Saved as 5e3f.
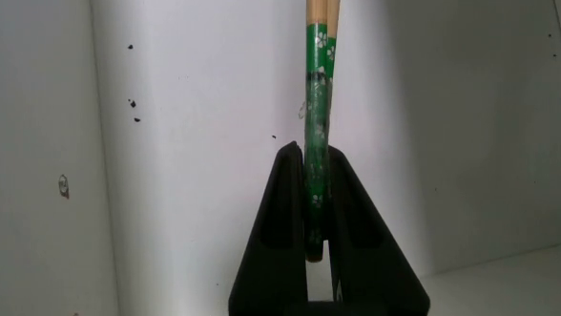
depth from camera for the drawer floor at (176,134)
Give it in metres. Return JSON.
{"estimate_m": 0.213}

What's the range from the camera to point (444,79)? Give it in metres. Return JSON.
{"estimate_m": 0.253}

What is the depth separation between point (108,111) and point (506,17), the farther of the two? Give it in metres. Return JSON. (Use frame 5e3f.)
{"estimate_m": 0.056}

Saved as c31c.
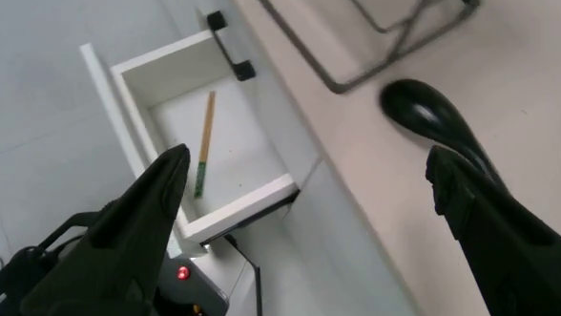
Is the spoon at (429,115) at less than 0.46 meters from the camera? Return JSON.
{"estimate": true}

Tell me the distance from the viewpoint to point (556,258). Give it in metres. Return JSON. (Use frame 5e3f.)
{"estimate_m": 0.228}

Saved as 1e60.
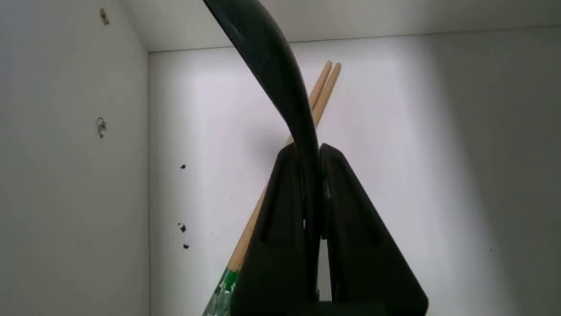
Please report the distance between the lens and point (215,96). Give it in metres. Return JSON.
{"estimate_m": 0.225}

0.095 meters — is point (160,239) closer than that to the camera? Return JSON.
{"estimate": false}

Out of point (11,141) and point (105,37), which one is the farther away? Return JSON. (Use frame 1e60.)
{"estimate": "point (105,37)"}

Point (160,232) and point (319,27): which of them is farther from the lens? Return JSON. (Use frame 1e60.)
{"estimate": "point (319,27)"}

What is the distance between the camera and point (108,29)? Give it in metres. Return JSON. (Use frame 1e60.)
{"estimate_m": 0.164}

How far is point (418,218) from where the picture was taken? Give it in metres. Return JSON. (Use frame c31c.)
{"estimate_m": 0.210}

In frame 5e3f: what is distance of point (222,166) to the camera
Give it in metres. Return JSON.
{"estimate_m": 0.215}

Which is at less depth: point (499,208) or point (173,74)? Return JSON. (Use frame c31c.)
{"estimate": "point (499,208)"}

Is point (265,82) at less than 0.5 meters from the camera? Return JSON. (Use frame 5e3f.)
{"estimate": true}

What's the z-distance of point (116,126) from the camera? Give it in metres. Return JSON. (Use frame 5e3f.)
{"estimate_m": 0.208}

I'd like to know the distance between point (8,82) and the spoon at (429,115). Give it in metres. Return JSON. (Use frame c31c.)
{"estimate_m": 1.361}

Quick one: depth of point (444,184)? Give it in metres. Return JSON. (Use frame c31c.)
{"estimate_m": 0.104}

